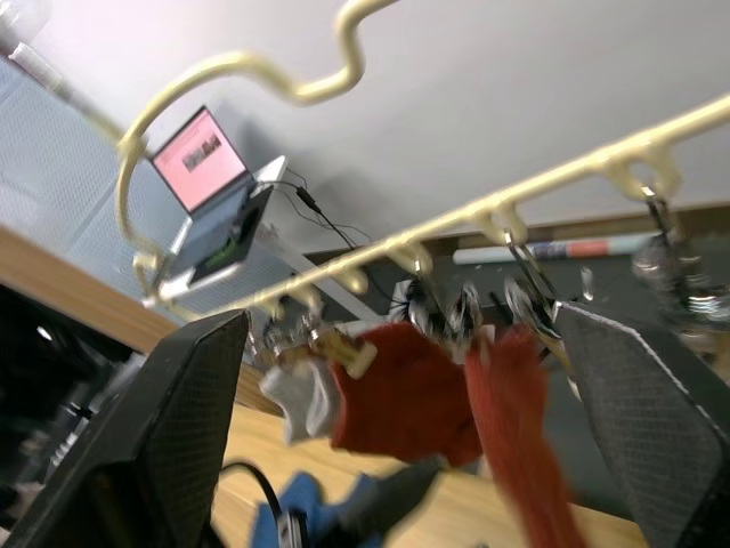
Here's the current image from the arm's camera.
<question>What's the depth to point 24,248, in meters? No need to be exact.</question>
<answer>0.44m.</answer>
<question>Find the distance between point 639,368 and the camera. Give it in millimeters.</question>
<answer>73mm.</answer>
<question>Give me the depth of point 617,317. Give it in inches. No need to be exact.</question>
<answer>3in.</answer>
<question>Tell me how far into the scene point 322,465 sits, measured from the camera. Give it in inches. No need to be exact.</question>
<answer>18in.</answer>
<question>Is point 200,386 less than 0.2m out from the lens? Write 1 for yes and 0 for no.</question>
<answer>1</answer>
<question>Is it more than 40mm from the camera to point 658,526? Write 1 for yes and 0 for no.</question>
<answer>1</answer>
